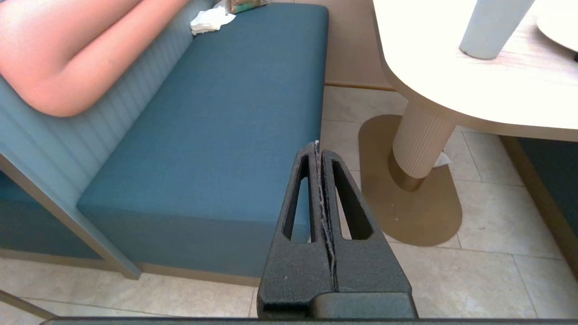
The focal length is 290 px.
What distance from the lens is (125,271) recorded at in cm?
84.8

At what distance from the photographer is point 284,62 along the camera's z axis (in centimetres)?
97.2

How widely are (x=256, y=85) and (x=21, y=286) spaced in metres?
0.95

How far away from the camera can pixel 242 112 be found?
2.587ft

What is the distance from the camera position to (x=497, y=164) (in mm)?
1320

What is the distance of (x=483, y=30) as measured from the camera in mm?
435

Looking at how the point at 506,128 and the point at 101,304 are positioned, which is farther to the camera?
the point at 101,304

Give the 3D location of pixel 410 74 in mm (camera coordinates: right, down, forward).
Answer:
(180, -134, 424)

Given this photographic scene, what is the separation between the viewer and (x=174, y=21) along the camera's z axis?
98.0cm

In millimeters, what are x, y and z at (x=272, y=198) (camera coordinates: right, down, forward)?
(-27, 63, 596)

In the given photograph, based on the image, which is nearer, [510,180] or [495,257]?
[495,257]

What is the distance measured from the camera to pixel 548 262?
101.4 centimetres

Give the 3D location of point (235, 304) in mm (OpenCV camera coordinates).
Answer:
(-148, 405, 870)

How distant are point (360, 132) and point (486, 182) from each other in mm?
578

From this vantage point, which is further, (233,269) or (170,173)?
(233,269)

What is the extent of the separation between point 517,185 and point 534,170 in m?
0.09

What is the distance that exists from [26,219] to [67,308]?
0.38 meters

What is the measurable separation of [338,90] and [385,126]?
37.3 centimetres

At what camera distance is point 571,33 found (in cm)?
46.2

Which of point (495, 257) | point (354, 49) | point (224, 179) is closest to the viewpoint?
point (224, 179)

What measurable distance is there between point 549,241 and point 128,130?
146.0cm

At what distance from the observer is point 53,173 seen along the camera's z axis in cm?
55.2

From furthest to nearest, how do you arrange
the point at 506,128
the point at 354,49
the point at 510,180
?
the point at 354,49
the point at 510,180
the point at 506,128
